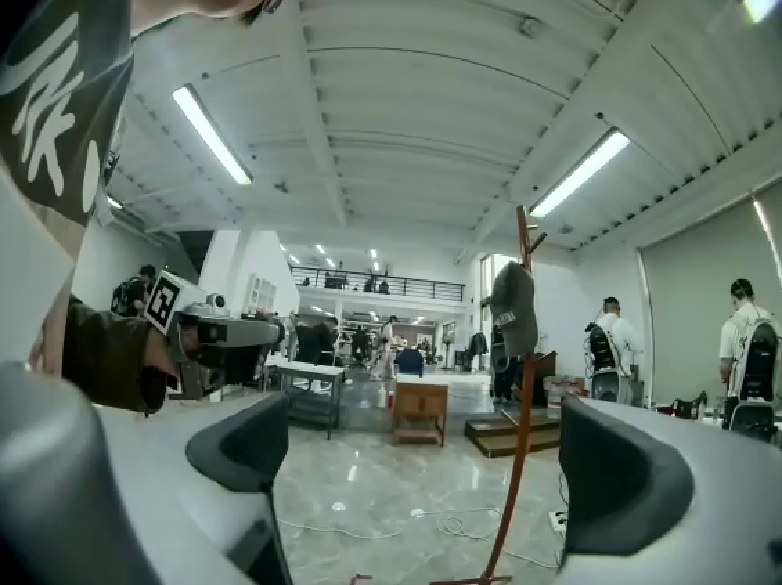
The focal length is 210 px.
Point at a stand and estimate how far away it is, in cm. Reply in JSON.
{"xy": [521, 452], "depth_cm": 54.7}
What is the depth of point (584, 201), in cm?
198.7
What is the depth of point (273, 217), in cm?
272.7
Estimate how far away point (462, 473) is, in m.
1.595
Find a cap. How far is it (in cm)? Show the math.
Location: (512, 302)
Endpoints: (492, 311), (533, 307)
Apparent span = √((533 − 492)² + (311 − 307)²) = 41 px
Real span ≈ 12.3 cm
Depth = focal length × real span / apparent span = 210 × 12.3 / 41 = 63.0 cm
